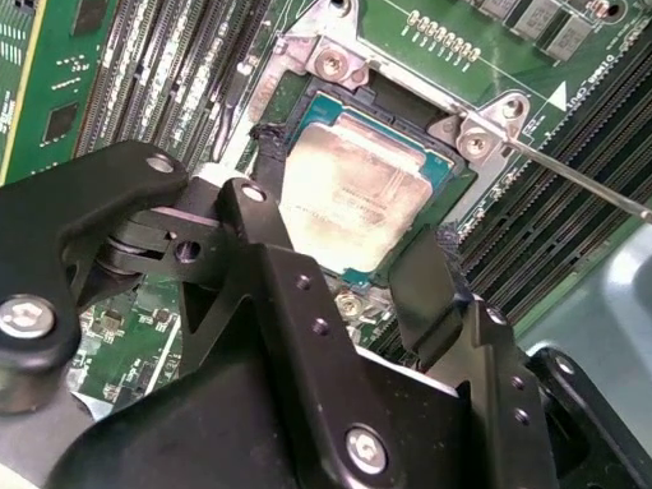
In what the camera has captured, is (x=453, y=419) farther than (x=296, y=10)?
No

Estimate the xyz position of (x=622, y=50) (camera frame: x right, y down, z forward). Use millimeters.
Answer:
(78, -51, 134)

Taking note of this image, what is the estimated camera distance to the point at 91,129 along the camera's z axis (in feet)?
0.466

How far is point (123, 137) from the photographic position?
14.5 cm

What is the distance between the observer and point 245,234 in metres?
0.097

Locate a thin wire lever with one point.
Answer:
(618, 199)

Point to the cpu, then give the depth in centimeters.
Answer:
[356,187], 14.8 centimeters

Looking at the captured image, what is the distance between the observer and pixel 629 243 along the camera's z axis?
169mm

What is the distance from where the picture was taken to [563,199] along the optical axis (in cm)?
15.9

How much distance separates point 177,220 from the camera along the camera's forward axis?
0.336 ft

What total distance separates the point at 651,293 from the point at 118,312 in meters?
0.182

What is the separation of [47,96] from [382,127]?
0.280 ft

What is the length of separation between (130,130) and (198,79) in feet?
0.085

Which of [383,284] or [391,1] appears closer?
[391,1]

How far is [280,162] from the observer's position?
136 mm

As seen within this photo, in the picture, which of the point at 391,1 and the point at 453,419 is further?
the point at 391,1

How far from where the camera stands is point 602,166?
0.153 m

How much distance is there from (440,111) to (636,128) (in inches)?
2.20

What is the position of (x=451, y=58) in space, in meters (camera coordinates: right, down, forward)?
(0.033, -0.050, 0.135)
